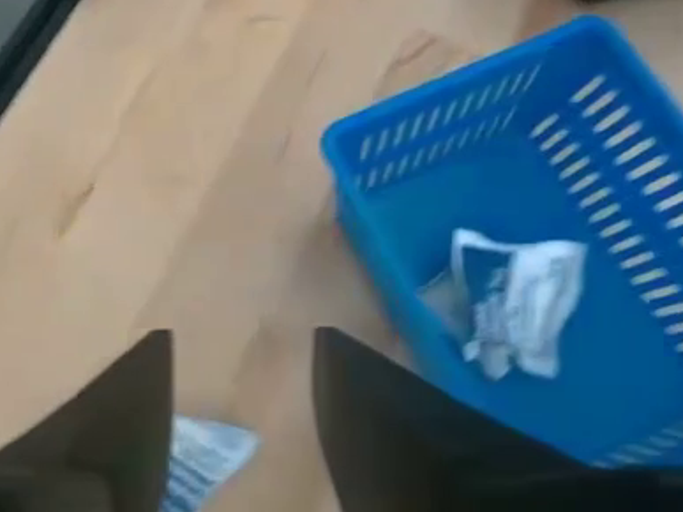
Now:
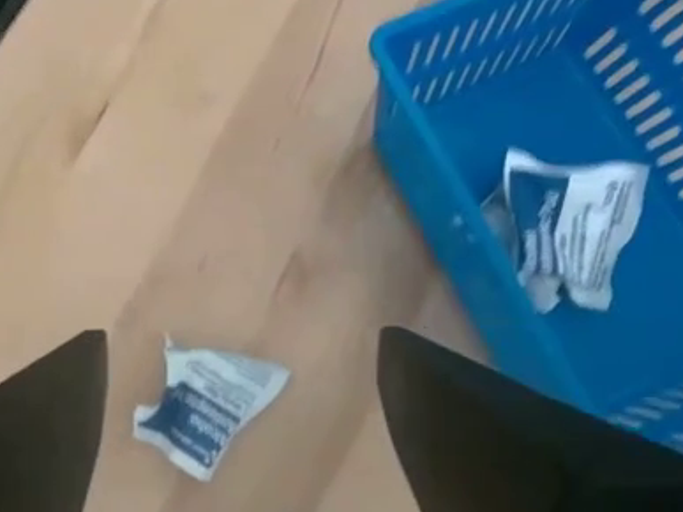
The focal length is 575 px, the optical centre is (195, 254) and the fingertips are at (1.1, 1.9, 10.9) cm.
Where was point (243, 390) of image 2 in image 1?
[215, 454]
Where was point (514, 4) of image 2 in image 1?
[455, 99]
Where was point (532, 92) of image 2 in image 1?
[483, 170]
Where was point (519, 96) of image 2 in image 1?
[470, 175]
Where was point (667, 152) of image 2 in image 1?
[607, 227]
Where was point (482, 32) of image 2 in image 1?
[429, 123]
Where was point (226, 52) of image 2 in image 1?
[201, 135]
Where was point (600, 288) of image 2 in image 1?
[547, 356]
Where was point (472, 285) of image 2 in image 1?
[425, 352]
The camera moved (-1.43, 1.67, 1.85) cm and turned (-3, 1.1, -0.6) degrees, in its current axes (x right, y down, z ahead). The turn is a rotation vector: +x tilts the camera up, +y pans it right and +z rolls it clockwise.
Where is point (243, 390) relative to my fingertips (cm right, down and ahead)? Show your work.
Same point in image 1: (215, 454)
Lens distortion: small
Corrected for the turn = (215, 454) rotated by (3, -1.1, 0.6) degrees = (202, 421)
Parallax in x = 202 − 243 = -41 px
Pixels from centre = 202 − 195 = 7 px
Depth = (focal length × move right − pixels from centre × move ahead) / parallax = (575 × (-1.43) − 7 × 1.85) / (-41) = (-822.25 − 12.95) / (-41) = -835.2 / (-41) = 20.4 cm
Right of the camera = (x − centre x) × depth / focal length = (243 − 195) × 20.4 / 575 = 1.7 cm
Down from the camera = (y − centre y) × depth / focal length = (390 − 254) × 20.4 / 575 = 4.8 cm
Offset = (right, down, depth) − fingertips = (1.7, 4.8, 20.4) − (1.1, 1.9, 10.9) = (0.6, 2.9, 9.5) cm
Between the fingers? no
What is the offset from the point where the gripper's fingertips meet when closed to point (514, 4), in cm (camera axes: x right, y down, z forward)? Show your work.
Same point in image 1: (455, 99)
Lens distortion: small
Corrected for the turn = (455, 99) rotated by (3, -1.1, 0.6) degrees = (447, 70)
Parallax in x = 447 − 514 = -67 px
Pixels from centre = 447 − 195 = 252 px
Depth = (focal length × move right − pixels from centre × move ahead) / parallax = (575 × (-1.43) − 252 × 1.85) / (-67) = (-822.25 − 466.2) / (-67) = -1288.45 / (-67) = 19.2 cm
Right of the camera = (x − centre x) × depth / focal length = (514 − 195) × 19.2 / 575 = 10.7 cm
Down from the camera = (y − centre y) × depth / focal length = (4 − 254) × 19.2 / 575 = -8.3 cm
Offset = (right, down, depth) − fingertips = (10.7, -8.3, 19.2) − (1.1, 1.9, 10.9) = (9.6, -10.2, 8.3) cm
Between the fingers? no
